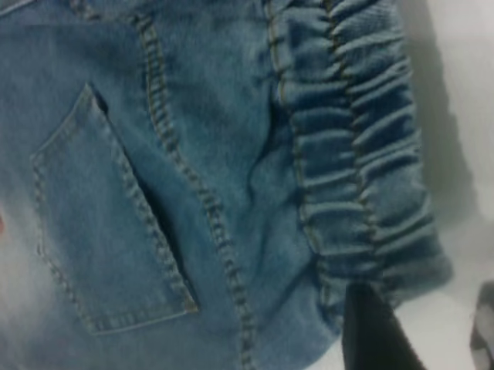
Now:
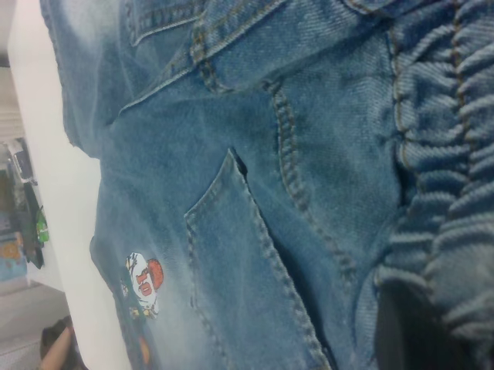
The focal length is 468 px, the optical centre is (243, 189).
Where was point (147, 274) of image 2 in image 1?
out of view
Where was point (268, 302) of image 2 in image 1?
[129, 243]
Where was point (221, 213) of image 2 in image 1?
[77, 154]
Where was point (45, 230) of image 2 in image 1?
out of view
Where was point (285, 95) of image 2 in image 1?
[155, 33]
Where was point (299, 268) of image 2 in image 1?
[163, 207]
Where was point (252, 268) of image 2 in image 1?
[111, 210]
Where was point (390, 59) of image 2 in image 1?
[263, 4]
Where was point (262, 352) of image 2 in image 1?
[119, 293]
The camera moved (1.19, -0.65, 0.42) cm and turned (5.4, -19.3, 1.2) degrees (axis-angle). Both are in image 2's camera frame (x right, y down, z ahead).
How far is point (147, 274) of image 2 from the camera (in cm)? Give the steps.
Match in image 1: out of view, so can't triangulate
Estimated depth ≈ 40.4 cm
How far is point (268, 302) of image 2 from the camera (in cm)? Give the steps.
Match in image 1: (129, 243)
Lens distortion: small
Without the rotation = (129, 243) rotated by (-5.4, 19.3, -1.2) degrees = (290, 288)
Parallax in x = 290 − 268 = 22 px
Pixels from centre = 290 − 243 = 47 px
Depth = (focal length × move right − pixels from centre × move ahead) ÷ parallax = (468 × 1.19 − 47 × 0.42) ÷ 22 = (556.92 − 19.74) ÷ 22 = 537.18 ÷ 22 = 24.4 cm
